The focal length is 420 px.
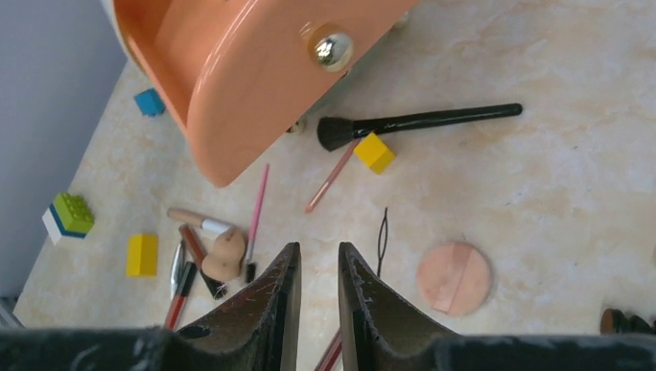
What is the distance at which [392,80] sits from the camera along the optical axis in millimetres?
418

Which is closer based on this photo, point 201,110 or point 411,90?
point 201,110

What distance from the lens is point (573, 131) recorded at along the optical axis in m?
0.327

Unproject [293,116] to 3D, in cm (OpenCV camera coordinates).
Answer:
(-2.0, -4.1, 24.7)

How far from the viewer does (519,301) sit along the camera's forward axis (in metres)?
0.313

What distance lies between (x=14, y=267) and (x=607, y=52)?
0.851m

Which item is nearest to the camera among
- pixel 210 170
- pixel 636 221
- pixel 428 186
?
pixel 210 170

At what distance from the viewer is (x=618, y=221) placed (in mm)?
296

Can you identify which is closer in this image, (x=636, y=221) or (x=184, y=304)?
(x=636, y=221)

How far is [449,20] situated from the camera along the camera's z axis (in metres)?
0.405

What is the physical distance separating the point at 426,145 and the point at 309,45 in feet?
0.660

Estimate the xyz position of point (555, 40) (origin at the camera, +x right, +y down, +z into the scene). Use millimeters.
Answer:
(194, -123, 351)

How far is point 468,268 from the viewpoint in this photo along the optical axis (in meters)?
0.328

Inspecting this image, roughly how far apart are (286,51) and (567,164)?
242mm

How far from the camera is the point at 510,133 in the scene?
0.349 meters

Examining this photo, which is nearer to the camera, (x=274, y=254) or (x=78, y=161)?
(x=274, y=254)

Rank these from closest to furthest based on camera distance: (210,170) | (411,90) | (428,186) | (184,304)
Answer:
(210,170) < (428,186) < (411,90) < (184,304)

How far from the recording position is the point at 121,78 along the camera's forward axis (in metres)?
0.649

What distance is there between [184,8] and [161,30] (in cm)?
2.4

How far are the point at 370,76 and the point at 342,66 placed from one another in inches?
8.83

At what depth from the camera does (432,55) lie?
1.326 feet

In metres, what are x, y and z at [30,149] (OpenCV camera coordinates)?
(-0.461, -0.056, 0.640)
